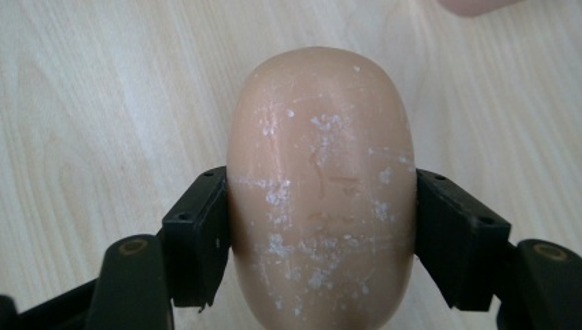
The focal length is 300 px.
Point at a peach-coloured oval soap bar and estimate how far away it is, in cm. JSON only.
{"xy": [321, 171], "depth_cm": 6.9}
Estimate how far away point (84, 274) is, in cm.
13.7
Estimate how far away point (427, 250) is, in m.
0.080
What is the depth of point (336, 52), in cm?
7.8
